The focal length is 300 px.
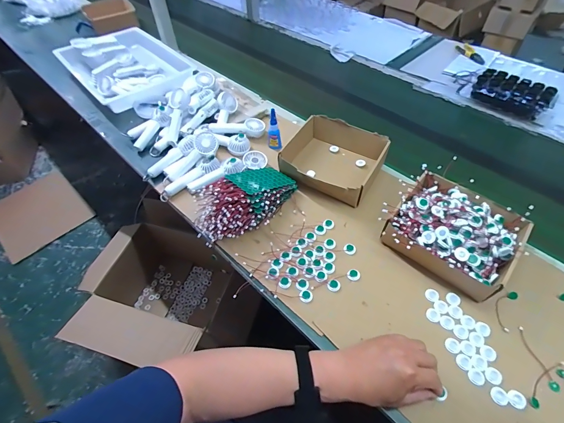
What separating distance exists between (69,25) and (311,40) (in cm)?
116.8

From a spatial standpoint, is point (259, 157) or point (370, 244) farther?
point (259, 157)

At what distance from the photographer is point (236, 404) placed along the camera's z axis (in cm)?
39.6

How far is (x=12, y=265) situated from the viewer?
1396 mm

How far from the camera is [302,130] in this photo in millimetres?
742

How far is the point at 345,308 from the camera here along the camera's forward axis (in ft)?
1.74

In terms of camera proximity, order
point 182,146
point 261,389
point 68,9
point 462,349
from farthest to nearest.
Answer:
point 68,9 → point 182,146 → point 462,349 → point 261,389

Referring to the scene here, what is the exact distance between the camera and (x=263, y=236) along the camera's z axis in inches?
24.32

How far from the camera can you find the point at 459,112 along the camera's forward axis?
948 mm

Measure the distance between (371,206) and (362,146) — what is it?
0.17m

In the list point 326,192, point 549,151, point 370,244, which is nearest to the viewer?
point 370,244

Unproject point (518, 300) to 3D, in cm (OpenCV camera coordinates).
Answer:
(42.0, 15.8, 53.0)

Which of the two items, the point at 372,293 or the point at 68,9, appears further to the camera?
the point at 68,9

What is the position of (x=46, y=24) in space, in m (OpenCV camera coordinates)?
(-1.078, -0.854, 1.367)

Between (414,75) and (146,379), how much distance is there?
113.0 centimetres

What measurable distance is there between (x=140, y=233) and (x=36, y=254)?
643 mm

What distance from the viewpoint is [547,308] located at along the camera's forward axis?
0.52 metres

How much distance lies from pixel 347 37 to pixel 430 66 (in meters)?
0.37

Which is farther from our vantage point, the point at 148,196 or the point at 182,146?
the point at 148,196

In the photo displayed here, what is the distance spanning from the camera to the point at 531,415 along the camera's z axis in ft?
1.41

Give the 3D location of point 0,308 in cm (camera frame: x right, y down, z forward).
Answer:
(-122.3, 42.2, 129.6)

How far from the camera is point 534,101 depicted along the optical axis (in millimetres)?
818

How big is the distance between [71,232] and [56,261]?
161 millimetres
